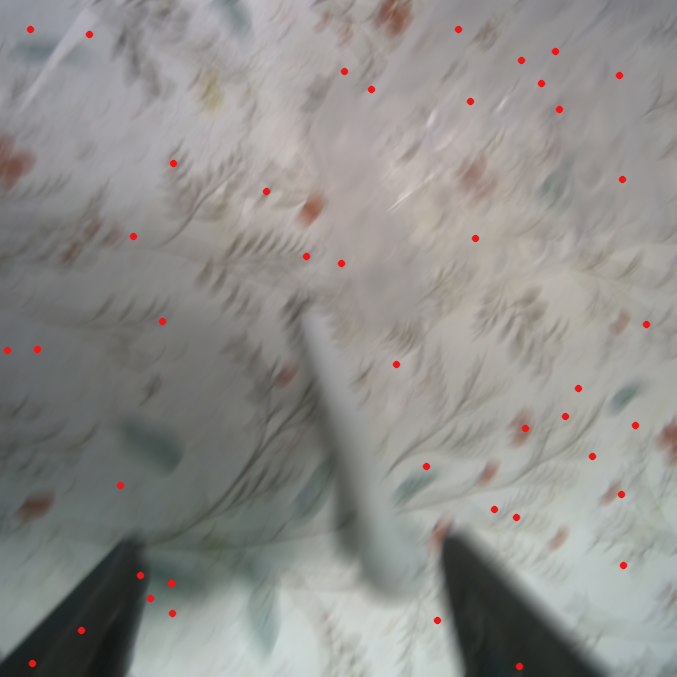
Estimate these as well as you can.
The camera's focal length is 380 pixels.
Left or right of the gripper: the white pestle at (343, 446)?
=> right
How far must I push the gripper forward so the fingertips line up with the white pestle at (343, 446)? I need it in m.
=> 0.041m
